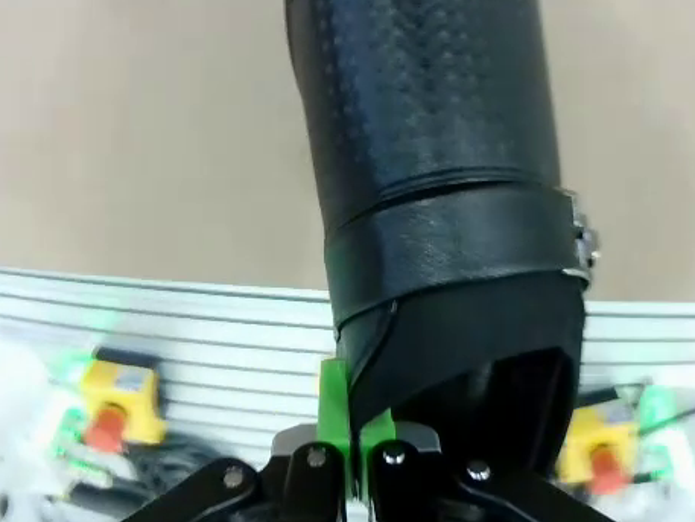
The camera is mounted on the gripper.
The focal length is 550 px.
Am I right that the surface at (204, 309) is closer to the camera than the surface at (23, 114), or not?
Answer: no
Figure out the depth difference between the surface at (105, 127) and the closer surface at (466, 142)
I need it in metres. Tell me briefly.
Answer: By about 0.17 meters.
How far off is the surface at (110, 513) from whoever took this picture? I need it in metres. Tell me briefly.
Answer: Close to 0.66 meters.
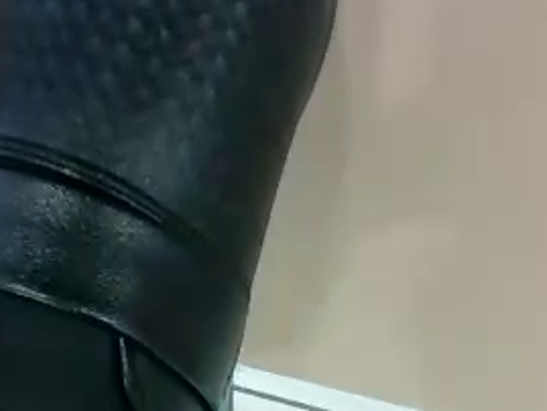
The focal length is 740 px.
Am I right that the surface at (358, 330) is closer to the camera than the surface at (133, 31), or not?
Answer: no
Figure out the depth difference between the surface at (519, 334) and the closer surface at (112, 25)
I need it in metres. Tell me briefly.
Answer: By about 0.18 meters.
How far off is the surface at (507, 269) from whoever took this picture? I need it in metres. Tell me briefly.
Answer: Close to 0.30 meters.
